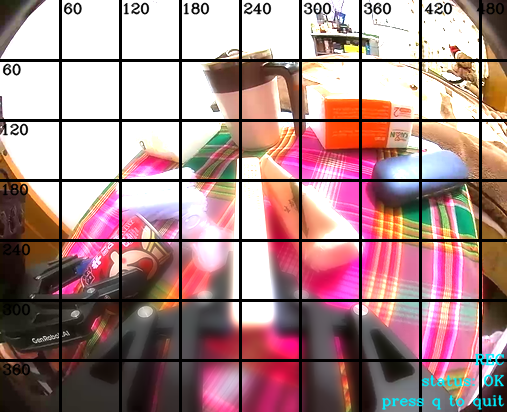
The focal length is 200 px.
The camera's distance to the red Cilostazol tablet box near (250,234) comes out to 91 mm.
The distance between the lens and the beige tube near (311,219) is 119 mm.
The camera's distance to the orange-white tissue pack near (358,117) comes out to 172 mm.
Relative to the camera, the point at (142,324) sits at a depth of 56 mm.
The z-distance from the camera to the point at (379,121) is 169 mm.
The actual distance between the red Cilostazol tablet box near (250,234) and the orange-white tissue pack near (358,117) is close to 184 mm.
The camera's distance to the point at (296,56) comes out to 1484 mm.
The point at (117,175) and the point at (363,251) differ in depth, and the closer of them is the point at (363,251).
